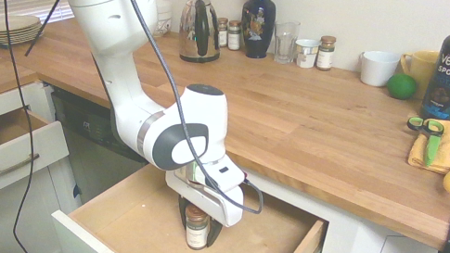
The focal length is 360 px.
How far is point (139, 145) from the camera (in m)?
0.61
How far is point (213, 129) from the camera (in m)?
0.64
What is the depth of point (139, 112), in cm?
62.7
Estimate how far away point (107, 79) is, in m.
0.59
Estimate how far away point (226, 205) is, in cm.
66.4
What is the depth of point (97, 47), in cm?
49.1
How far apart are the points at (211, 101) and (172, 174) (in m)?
0.23
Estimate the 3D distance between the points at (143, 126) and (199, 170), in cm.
14.0
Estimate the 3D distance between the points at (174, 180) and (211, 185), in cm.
13.6
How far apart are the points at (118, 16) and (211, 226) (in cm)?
46.5
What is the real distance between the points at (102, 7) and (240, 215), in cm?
44.4
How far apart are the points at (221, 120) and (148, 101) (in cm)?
13.7
